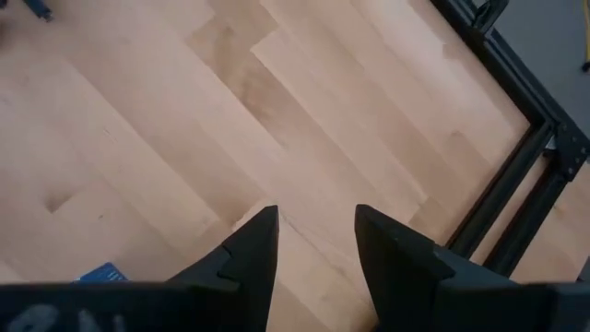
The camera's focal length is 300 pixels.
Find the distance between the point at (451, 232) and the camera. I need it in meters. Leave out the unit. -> 0.346
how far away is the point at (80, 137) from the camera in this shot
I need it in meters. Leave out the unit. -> 0.263
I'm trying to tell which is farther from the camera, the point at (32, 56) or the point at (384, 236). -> point at (32, 56)
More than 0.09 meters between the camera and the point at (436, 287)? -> nope
